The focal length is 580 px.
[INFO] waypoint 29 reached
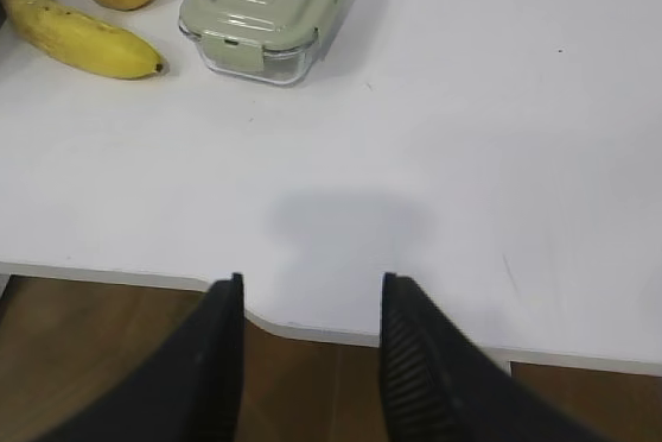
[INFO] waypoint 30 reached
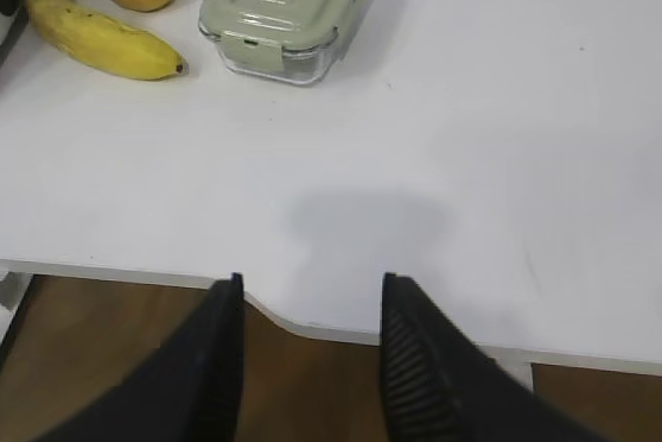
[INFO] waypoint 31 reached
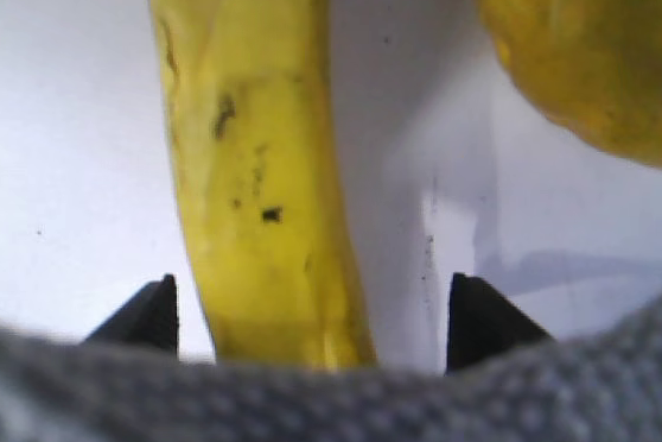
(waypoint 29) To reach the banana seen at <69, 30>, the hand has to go left.
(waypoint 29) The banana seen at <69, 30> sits 0.441 metres from the camera.
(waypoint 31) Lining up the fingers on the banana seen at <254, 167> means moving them 0.010 metres to the left and 0.035 metres up.
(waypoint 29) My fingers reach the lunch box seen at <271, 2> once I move 0.021 metres to the left, 0.025 metres up and 0.336 metres forward.
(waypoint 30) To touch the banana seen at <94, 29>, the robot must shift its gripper 0.156 metres to the left, 0.002 metres up and 0.362 metres forward.
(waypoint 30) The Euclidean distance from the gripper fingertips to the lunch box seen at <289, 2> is 0.336 metres.
